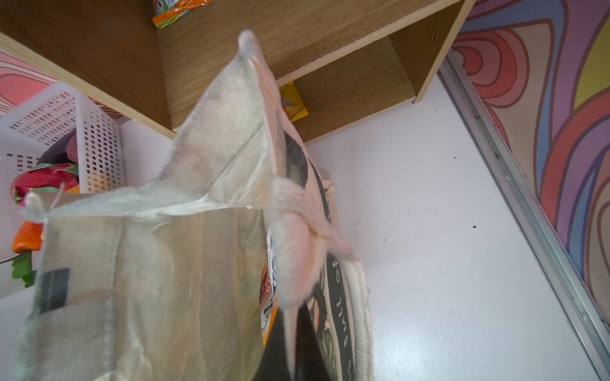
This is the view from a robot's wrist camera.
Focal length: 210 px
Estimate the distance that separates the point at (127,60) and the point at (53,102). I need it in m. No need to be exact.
Close to 0.44 meters.

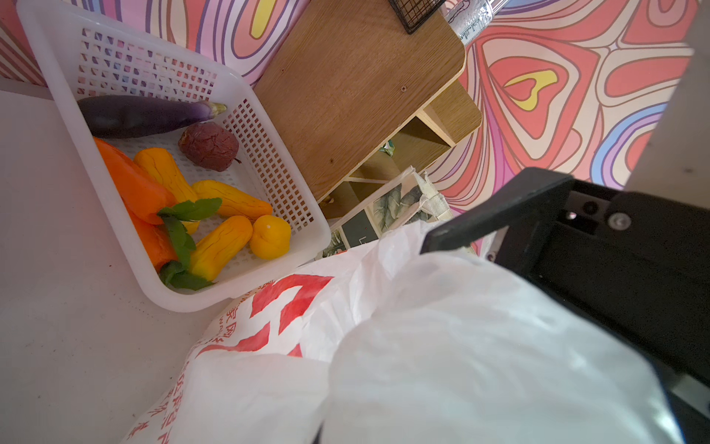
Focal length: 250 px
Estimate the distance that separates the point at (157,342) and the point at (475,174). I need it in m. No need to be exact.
Close to 0.73 meters.

